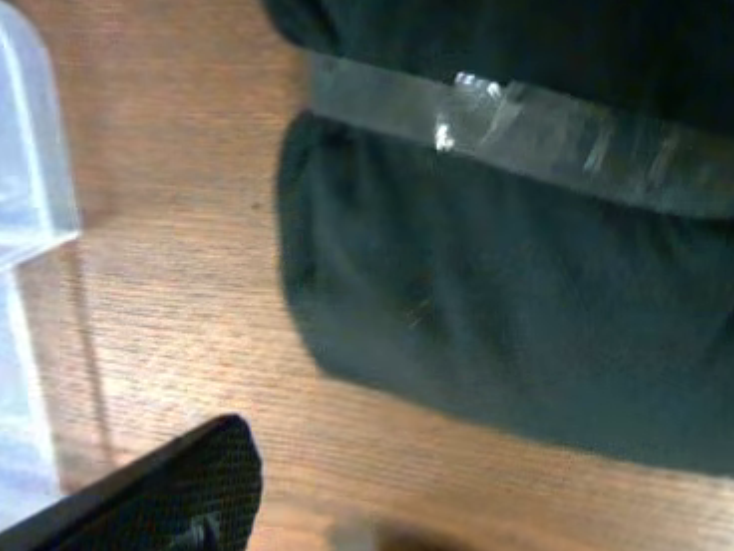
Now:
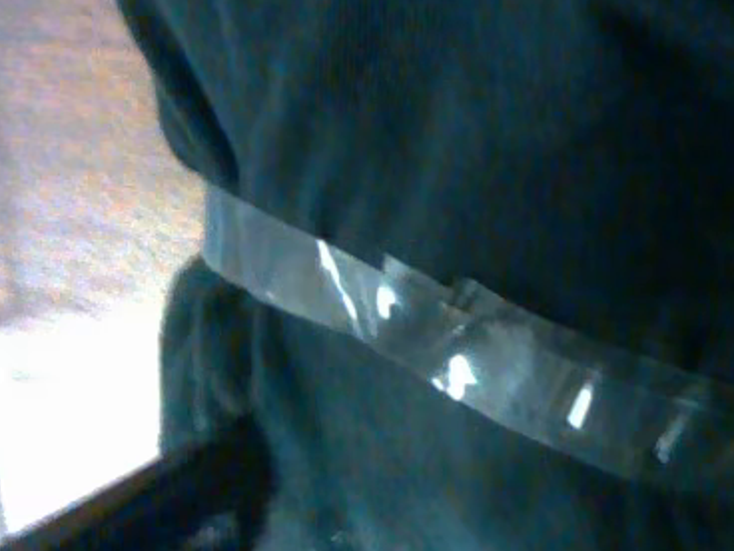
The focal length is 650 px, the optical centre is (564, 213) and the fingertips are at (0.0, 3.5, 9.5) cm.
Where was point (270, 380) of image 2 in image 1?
[372, 189]
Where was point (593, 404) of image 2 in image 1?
[608, 152]
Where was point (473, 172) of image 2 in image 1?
[521, 2]
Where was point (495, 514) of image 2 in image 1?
[543, 250]
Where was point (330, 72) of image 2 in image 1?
out of view
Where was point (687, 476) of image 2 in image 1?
[672, 198]
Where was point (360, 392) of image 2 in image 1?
[438, 188]
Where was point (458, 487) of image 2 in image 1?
[516, 238]
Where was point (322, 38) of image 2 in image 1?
out of view
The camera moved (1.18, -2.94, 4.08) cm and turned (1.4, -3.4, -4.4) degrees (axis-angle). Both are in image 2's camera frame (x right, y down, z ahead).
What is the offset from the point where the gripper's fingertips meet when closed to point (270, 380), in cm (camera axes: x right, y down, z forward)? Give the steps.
Same point in image 1: (372, 189)
Lens distortion: small
Corrected for the turn = (372, 189) rotated by (-1.4, 3.4, 4.4) degrees = (415, 192)
Disparity in y = 192 − 380 = -188 px
Pixels from centre = 192 − 213 = -21 px
Depth = (focal length × move down − pixels from centre × move ahead) / disparity = (650 × (-2.94) − (-21) × 4.08) / (-188) = (-1911 − (-85.68)) / (-188) = -1825.32 / (-188) = 9.7 cm
Right of the camera = (x − centre x) × depth / focal length = (270 − 564) × 9.7 / 650 = -4.4 cm
Down from the camera = (y − centre y) × depth / focal length = (380 − 213) × 9.7 / 650 = 2.5 cm
From the fingertips = (right, down, depth) − fingertips = (-4.4, 2.5, 9.7) − (0.0, 3.5, 9.5) = (-4.4, -1.0, 0.2) cm
Between the fingers? maybe
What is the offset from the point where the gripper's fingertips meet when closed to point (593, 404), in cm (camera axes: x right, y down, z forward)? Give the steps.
Same point in image 1: (608, 152)
Lens distortion: small
Corrected for the turn = (608, 152) rotated by (-1.4, 3.4, 4.4) degrees = (651, 173)
Disparity in y = 173 − 404 = -231 px
Pixels from centre = 173 − 213 = -40 px
Depth = (focal length × move down − pixels from centre × move ahead) / disparity = (650 × (-2.94) − (-40) × 4.08) / (-231) = (-1911 − (-163.2)) / (-231) = -1747.8 / (-231) = 7.6 cm
Right of the camera = (x − centre x) × depth / focal length = (593 − 564) × 7.6 / 650 = 0.3 cm
Down from the camera = (y − centre y) × depth / focal length = (404 − 213) × 7.6 / 650 = 2.2 cm
From the fingertips = (right, down, depth) − fingertips = (0.3, 2.2, 7.6) − (0.0, 3.5, 9.5) = (0.3, -1.3, -1.9) cm
Between the fingers? no
